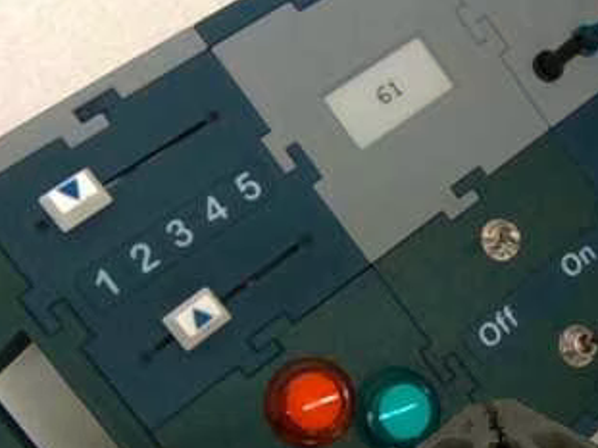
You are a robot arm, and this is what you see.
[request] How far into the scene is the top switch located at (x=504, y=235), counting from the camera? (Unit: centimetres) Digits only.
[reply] 32.8
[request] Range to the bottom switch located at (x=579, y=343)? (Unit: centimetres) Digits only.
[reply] 32.4
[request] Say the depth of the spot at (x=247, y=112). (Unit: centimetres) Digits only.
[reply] 32.0
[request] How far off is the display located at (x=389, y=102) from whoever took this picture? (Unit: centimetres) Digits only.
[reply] 33.2
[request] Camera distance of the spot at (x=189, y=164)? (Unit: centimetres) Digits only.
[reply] 31.2
